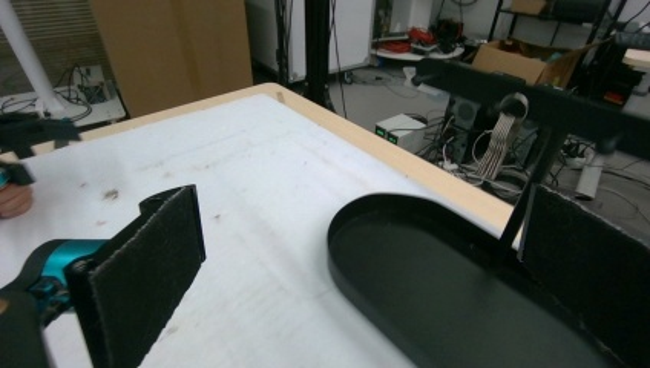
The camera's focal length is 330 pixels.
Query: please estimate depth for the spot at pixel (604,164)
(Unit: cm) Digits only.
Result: 175.9
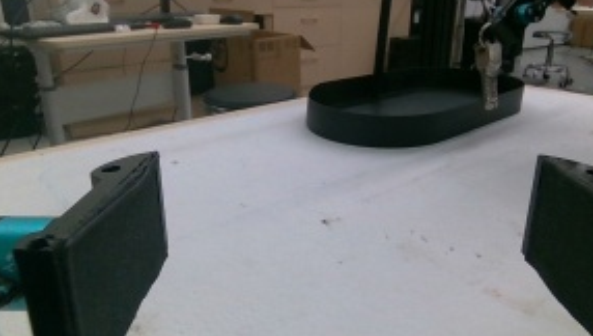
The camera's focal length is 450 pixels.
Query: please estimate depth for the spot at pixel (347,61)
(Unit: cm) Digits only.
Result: 273.4
